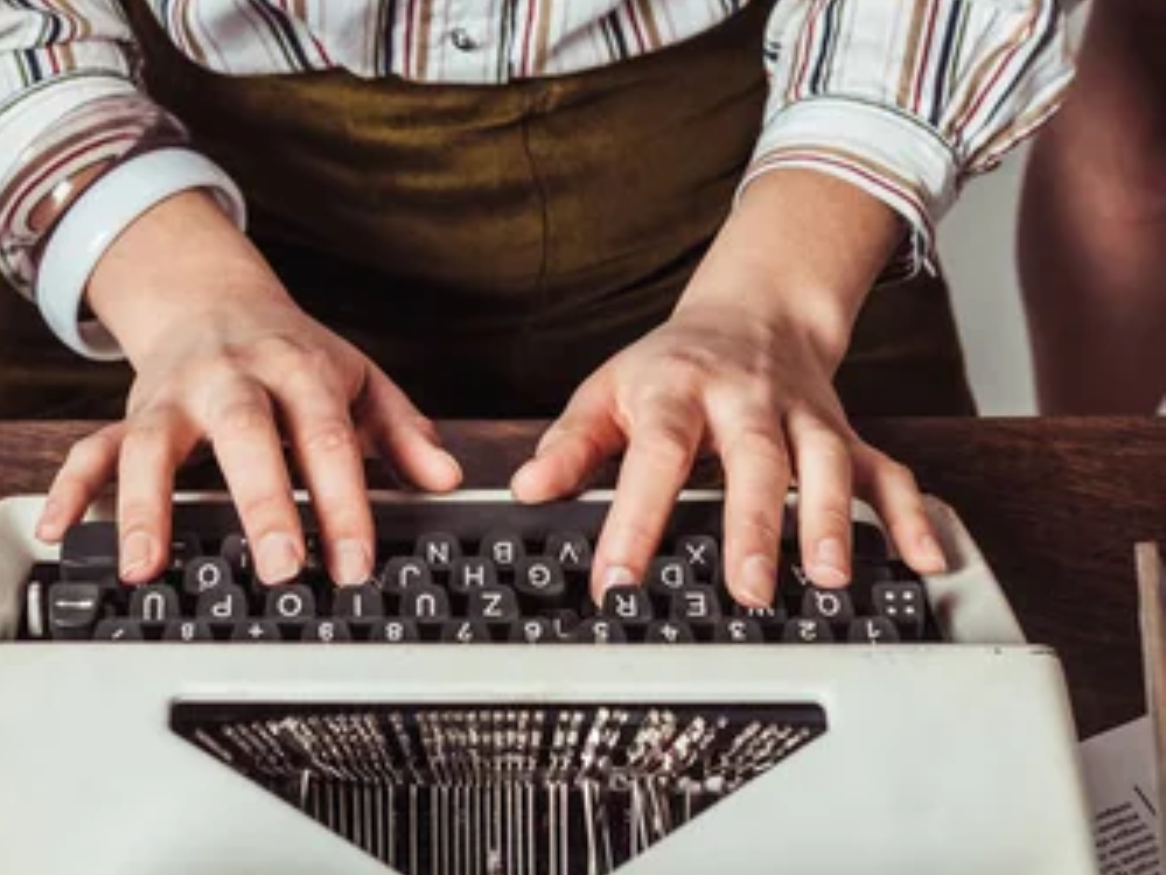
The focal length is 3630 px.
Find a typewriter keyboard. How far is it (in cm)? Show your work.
Location: (467, 586)
Opposite edges: (33, 586), (922, 593)
Apparent size = √((922 - 33)² + (593 - 586)²) = 889 px
Real size ≈ 25.5 cm
Distance = focal length × real size / apparent size = 3630 × 25.5 / 889 = 104.1 cm
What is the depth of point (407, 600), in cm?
103.8
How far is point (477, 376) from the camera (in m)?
1.39
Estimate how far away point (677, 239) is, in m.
1.39
